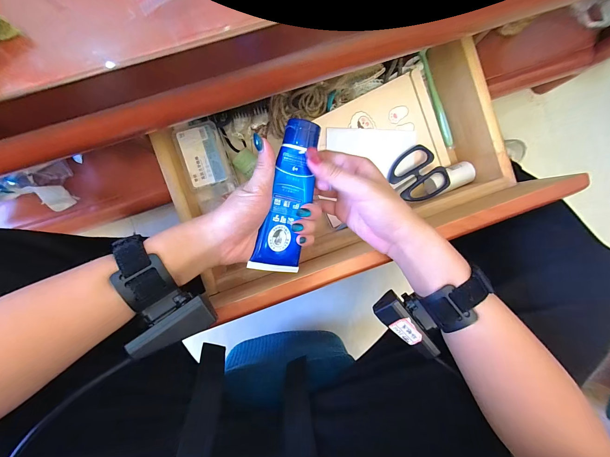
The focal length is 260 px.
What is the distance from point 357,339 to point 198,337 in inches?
13.78

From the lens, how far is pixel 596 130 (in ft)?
2.54

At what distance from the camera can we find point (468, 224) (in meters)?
0.29

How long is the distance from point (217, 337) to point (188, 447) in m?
0.36

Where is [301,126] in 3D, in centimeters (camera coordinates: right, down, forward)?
(-0.4, -9.5, 24.7)

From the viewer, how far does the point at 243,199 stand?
233 millimetres

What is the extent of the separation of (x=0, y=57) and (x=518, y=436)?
1.499 feet

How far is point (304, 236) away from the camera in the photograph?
0.860 ft

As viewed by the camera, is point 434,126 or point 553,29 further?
point 553,29

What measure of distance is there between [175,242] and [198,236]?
0.74 inches

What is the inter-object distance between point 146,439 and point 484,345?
13.51 inches

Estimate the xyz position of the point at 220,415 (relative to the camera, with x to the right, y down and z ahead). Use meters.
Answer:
(-0.091, 0.200, 0.281)

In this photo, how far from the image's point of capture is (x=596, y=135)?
30.70 inches

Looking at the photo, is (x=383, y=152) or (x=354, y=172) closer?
(x=354, y=172)

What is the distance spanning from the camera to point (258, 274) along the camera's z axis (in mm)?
357

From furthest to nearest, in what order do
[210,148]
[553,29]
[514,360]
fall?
1. [553,29]
2. [210,148]
3. [514,360]

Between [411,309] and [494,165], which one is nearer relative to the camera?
[411,309]

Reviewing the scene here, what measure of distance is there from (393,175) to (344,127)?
11.0cm

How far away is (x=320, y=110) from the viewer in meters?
0.42

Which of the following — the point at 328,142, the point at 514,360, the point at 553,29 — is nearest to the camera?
the point at 514,360

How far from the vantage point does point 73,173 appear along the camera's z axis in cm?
47.1

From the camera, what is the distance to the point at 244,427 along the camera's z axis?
0.28 m

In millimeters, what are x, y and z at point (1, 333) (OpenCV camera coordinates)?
(-190, 65, 164)
